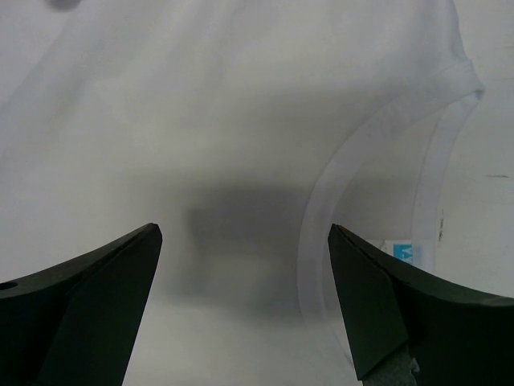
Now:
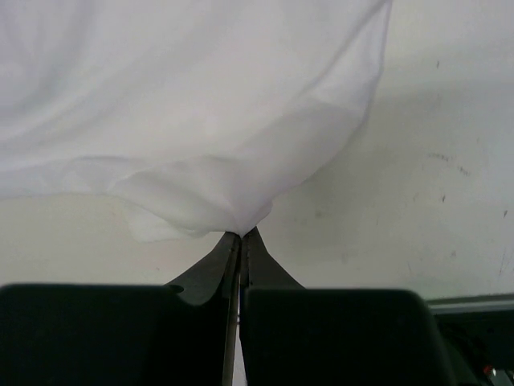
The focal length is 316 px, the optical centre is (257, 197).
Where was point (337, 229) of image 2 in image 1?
out of view
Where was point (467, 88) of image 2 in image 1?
out of view
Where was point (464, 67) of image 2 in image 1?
out of view
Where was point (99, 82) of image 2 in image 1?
out of view
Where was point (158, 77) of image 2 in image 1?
out of view
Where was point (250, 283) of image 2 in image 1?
on the gripper
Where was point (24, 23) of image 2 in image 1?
out of view
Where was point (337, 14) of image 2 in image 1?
out of view
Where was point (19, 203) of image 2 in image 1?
out of view
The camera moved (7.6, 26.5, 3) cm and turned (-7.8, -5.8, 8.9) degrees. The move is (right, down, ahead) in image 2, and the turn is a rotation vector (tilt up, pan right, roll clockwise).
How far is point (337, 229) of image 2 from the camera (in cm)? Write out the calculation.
Same point in image 1: out of view, so can't triangulate
Depth by eye ≈ 27.5 cm
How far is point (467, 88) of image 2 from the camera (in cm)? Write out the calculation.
Same point in image 1: out of view, so can't triangulate
Depth by eye ≈ 21.5 cm
